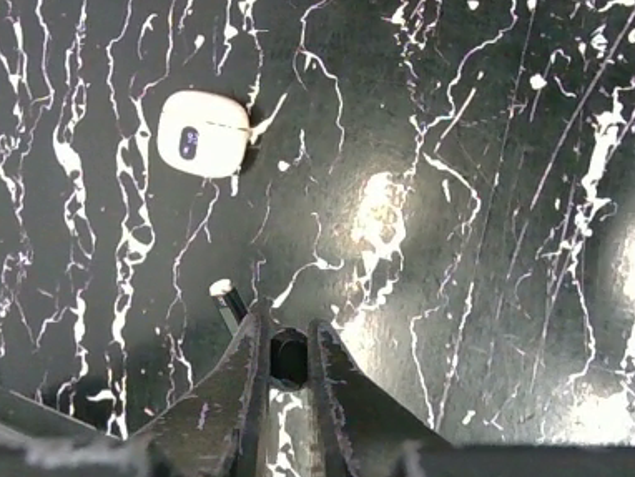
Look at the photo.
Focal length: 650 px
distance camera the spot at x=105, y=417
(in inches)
16.7 inches
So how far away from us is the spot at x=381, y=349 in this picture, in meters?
0.344 meters
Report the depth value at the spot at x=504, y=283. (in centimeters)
31.7 centimeters
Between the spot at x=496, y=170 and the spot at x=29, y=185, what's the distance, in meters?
0.307 meters
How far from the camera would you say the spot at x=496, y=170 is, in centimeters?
31.5 centimeters
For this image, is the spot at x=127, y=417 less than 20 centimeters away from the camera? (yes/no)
no
